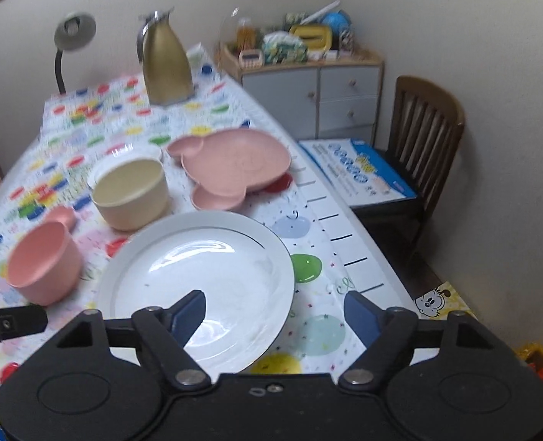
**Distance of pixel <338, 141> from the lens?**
Approx. 1084 mm

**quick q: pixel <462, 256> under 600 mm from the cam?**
Nope

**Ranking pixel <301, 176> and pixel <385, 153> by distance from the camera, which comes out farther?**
Pixel <385, 153>

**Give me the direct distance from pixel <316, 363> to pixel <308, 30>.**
Approx. 1141 mm

